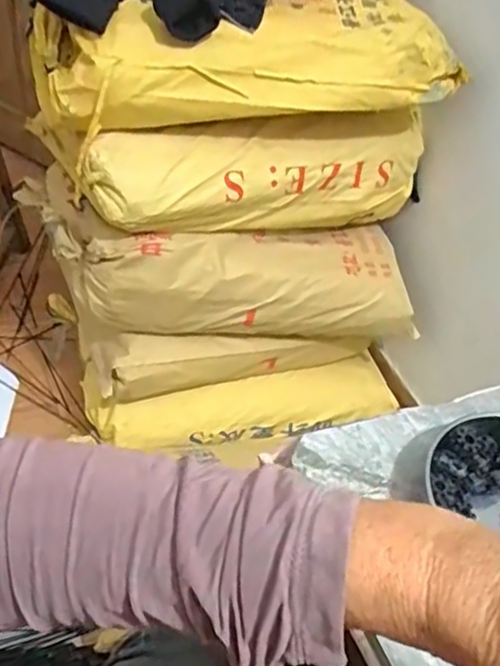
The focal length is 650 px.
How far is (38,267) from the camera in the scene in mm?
1790

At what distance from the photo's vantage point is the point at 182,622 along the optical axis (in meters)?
0.238

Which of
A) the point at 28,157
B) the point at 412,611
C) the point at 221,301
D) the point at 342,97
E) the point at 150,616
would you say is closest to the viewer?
the point at 412,611

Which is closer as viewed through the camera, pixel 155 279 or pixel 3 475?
pixel 3 475

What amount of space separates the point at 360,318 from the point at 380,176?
10.14 inches

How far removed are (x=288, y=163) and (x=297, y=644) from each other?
0.960 meters

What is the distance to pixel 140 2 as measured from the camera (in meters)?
0.959

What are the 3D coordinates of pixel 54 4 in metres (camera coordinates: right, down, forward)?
(-0.256, -0.428, 0.878)

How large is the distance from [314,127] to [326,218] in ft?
0.530

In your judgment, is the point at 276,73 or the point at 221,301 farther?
the point at 221,301

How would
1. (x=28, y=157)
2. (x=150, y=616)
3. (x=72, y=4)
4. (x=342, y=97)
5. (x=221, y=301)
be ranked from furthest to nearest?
(x=28, y=157) → (x=221, y=301) → (x=342, y=97) → (x=72, y=4) → (x=150, y=616)

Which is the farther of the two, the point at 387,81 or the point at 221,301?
the point at 221,301

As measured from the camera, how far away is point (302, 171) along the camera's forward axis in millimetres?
1106

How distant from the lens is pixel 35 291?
1.774m

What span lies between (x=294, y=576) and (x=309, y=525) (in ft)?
0.058

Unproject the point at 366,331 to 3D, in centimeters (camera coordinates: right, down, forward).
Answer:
(22.6, -0.2, 127.5)

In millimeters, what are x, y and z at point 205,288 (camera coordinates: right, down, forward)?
(-76, -74, 1111)

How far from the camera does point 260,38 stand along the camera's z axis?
0.965 m

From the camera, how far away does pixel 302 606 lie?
21.3 cm

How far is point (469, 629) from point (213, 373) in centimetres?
110.9

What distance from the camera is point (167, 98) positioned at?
3.127ft

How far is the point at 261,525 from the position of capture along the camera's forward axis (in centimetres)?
22.2

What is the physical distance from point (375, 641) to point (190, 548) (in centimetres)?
20.3
